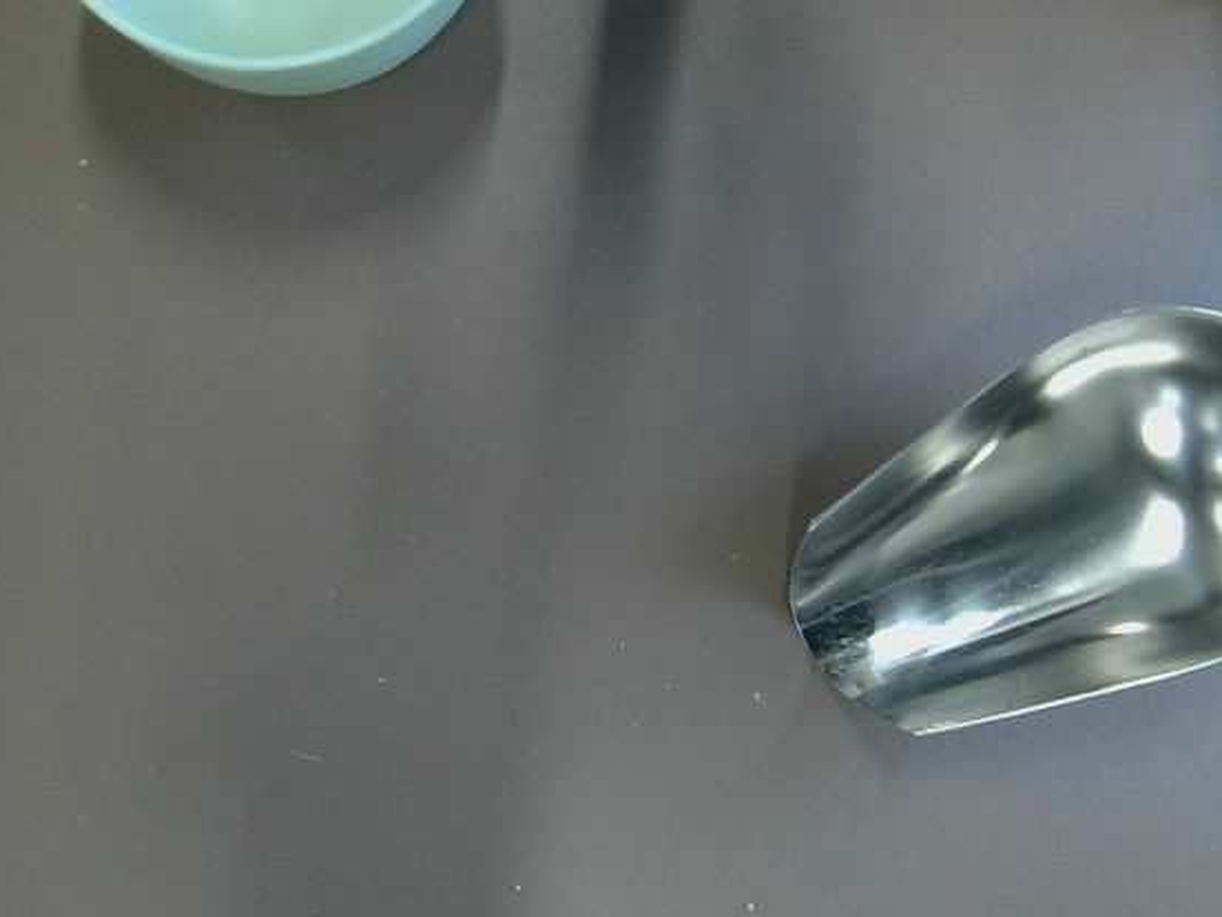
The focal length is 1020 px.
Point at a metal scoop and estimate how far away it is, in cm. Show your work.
Pixel: (1041, 545)
Opposite edges: (1004, 375), (1080, 698)
Size in the image = √((1080 − 1004)² + (698 − 375)²) = 332 px
Actual size ≈ 9.5 cm
Depth = focal length × actual size ÷ size in the image = 1020 × 9.5 ÷ 332 = 29.2 cm
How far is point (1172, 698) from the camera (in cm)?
30.5
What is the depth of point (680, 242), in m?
0.315
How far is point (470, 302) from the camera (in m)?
0.315
